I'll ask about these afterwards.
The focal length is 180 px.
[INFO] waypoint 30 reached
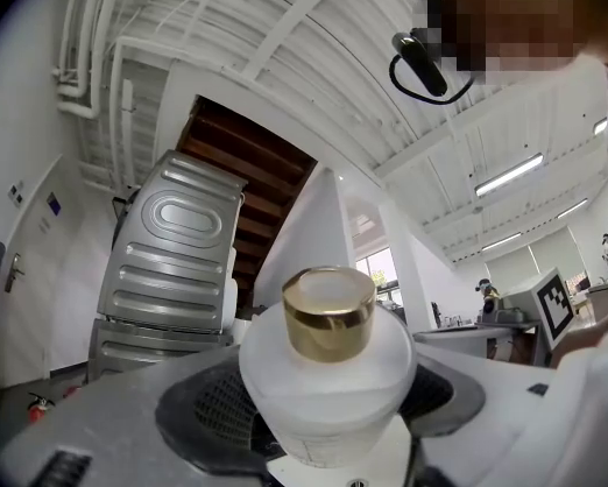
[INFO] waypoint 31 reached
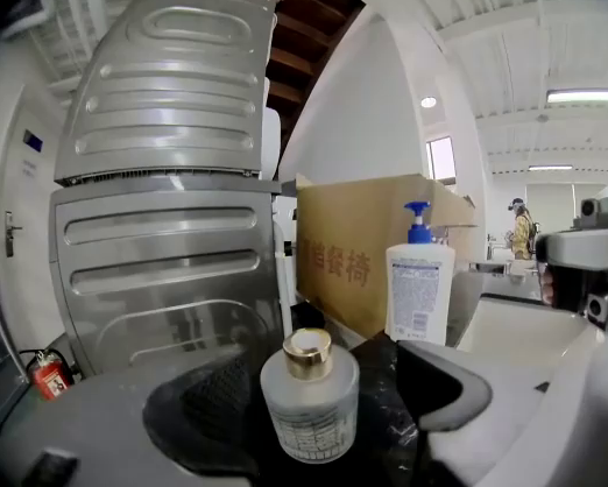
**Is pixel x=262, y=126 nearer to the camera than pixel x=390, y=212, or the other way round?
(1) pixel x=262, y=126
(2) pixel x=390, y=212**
2

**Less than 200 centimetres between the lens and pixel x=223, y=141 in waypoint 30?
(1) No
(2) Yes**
2

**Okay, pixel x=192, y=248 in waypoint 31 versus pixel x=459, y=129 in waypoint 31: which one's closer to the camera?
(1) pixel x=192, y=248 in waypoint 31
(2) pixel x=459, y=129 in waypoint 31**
1

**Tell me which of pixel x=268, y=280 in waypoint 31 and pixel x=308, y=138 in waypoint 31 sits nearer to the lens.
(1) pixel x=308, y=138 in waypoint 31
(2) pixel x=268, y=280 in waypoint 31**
2

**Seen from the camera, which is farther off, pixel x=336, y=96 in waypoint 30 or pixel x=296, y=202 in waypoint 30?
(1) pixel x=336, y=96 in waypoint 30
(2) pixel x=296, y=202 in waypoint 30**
2

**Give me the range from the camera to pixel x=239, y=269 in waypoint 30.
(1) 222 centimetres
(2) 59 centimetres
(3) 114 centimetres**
1

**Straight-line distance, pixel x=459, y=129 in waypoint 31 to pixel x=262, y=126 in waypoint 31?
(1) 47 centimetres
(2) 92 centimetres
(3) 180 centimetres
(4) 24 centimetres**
3

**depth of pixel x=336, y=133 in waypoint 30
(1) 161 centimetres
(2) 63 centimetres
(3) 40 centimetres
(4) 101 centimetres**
1

